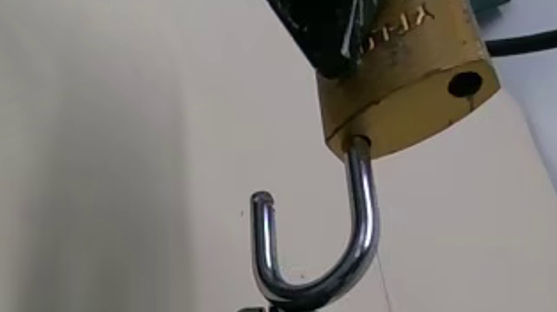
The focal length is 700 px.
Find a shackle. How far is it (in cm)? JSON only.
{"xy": [364, 220], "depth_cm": 9.7}
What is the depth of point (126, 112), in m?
0.305
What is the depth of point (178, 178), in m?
0.305
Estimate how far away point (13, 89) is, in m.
0.264
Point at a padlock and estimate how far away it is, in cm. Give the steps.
Position in the image: (408, 77)
Edge pixels: (319, 98), (478, 28)
Size in the image = sqrt((478 - 319)**2 + (98 - 28)**2) = 174 px
Actual size ~ 2.5 cm
Depth = focal length * actual size / size in the image = 700 * 2.5 / 174 = 10.1 cm
